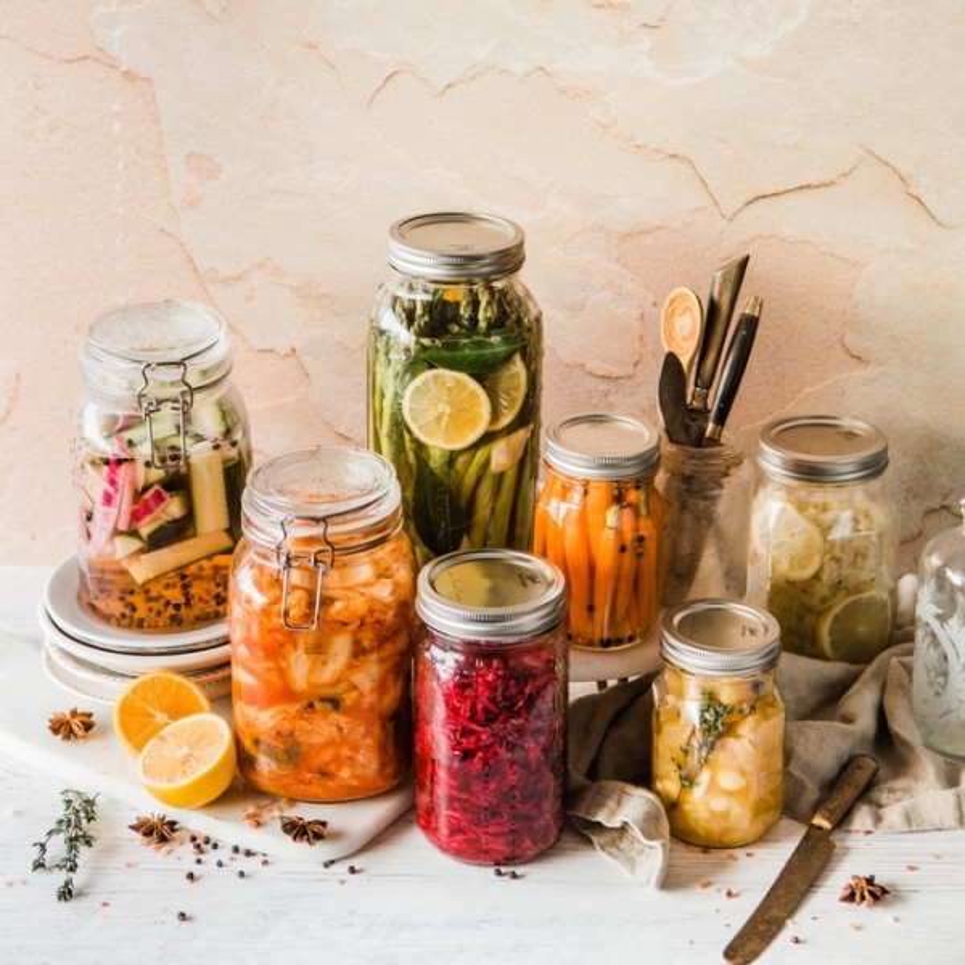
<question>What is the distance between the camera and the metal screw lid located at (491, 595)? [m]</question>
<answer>1.48 m</answer>
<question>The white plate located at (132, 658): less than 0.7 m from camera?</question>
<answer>No</answer>
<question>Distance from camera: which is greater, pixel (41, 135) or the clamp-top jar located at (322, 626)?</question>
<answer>Pixel (41, 135)</answer>
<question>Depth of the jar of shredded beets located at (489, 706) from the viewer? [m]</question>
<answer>1.45 m</answer>
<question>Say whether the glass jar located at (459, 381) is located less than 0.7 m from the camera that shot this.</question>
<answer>No</answer>
